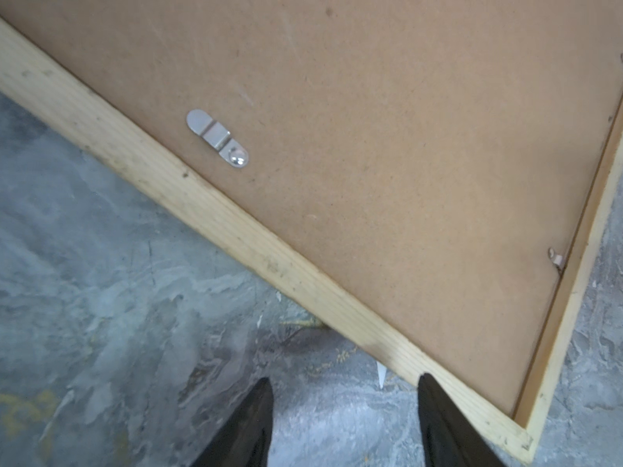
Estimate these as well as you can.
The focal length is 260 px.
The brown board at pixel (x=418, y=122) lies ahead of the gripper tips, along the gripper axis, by 8.4 centimeters.
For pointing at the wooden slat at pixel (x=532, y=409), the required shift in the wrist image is down.
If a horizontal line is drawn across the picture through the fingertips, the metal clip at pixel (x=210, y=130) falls above it.
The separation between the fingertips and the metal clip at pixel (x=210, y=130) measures 9.9 centimeters.
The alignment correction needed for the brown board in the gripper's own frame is 4.0 centimeters to the right and 7.8 centimeters up.
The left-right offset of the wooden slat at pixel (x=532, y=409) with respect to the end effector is 10.9 centimeters to the right.
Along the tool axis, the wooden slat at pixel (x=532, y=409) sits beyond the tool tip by 3.1 centimeters.
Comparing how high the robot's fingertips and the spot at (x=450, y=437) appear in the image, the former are higher.
